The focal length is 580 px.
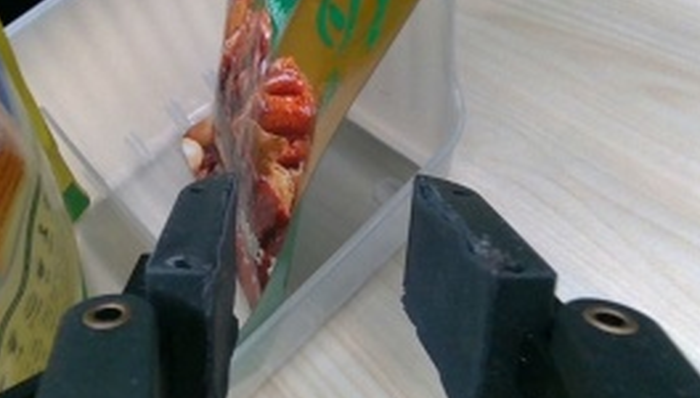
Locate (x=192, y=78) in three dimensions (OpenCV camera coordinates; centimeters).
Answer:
(-7.5, -5.7, 26.4)

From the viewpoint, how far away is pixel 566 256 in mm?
229

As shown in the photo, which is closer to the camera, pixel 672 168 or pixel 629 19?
pixel 672 168

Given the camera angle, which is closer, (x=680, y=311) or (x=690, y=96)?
(x=680, y=311)

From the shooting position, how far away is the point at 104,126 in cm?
24.7

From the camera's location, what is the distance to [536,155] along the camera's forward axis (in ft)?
0.832

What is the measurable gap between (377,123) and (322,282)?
107 mm

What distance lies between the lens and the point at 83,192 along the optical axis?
9.85 inches

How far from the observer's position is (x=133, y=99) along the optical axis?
250 mm

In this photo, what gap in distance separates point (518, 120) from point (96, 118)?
186mm

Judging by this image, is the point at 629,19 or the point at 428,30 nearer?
the point at 428,30

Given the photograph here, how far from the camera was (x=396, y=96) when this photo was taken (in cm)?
24.7

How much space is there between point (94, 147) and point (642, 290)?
22.6 centimetres

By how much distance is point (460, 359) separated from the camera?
0.084m

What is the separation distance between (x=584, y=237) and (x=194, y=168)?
167 mm

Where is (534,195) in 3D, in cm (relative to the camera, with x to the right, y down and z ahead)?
(7.2, -0.2, 24.4)

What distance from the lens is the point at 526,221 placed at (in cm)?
23.8

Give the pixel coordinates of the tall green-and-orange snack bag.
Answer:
(303, 30)
